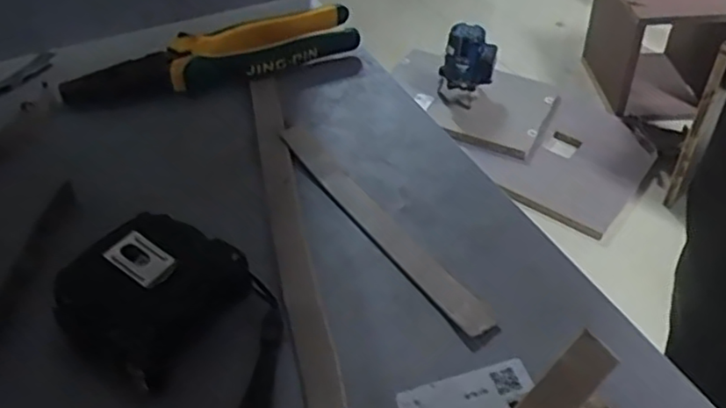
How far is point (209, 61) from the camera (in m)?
0.442
